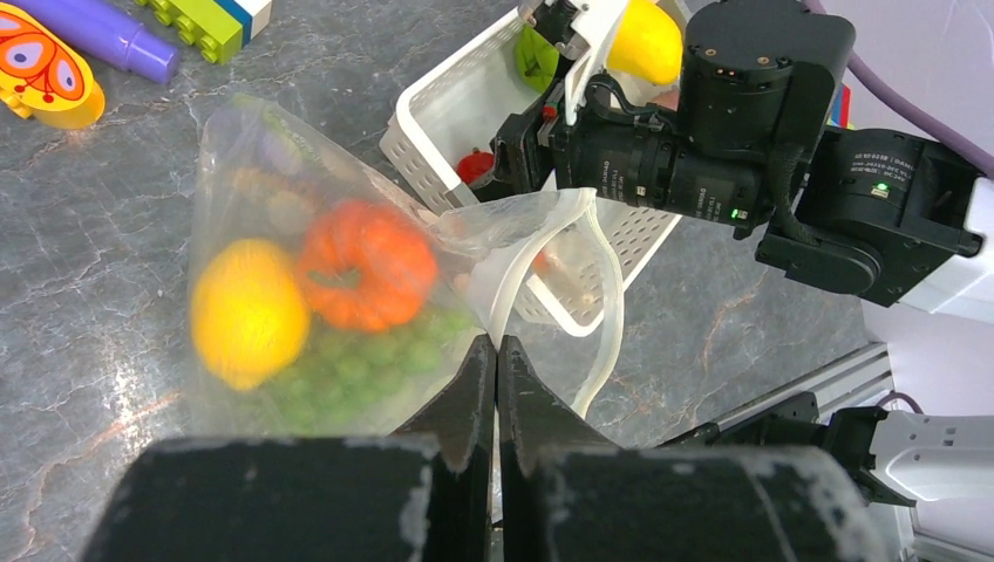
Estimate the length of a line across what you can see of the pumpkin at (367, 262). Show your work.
Actual size: about 7.8 cm
Edges: (359, 330), (375, 203)
Size in the image = sqrt((375 - 359)^2 + (330 - 203)^2) = 128 px
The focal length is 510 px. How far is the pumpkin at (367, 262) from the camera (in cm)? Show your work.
Distance from the camera = focal length * actual size / size in the image = 510 * 7.8 / 128 = 31.1 cm
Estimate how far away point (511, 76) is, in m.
0.449
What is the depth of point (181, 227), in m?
0.322
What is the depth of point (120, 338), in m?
0.303
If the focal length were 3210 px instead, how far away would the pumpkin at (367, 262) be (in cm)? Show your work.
Distance from the camera = focal length * actual size / size in the image = 3210 * 7.8 / 128 = 195.6 cm
